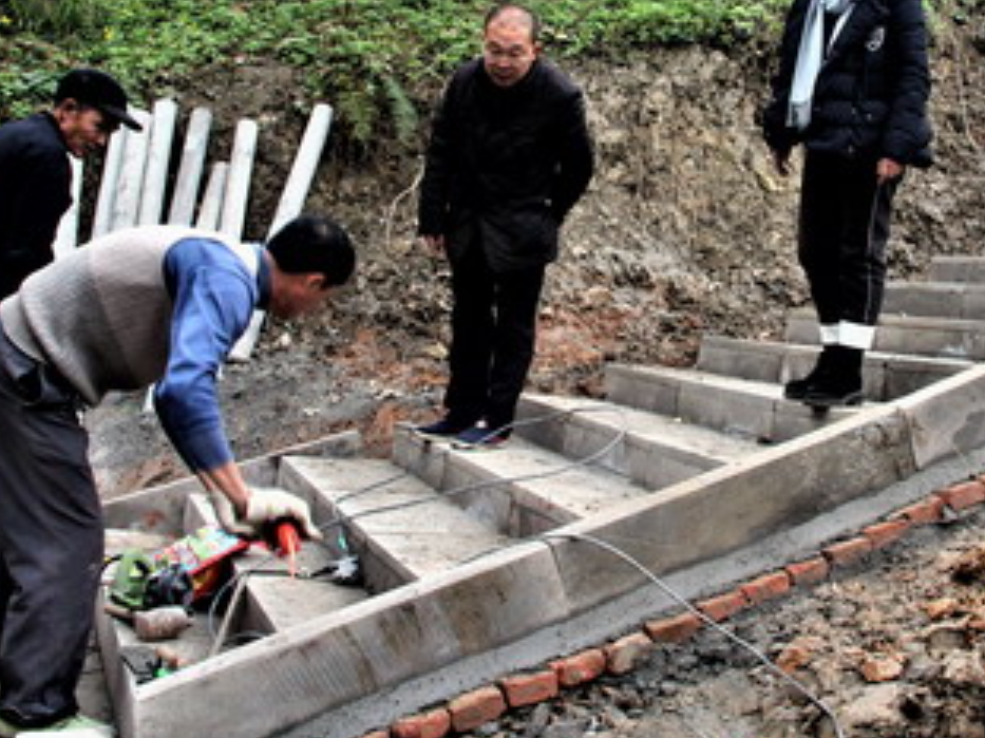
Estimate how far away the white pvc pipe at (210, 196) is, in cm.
705.9
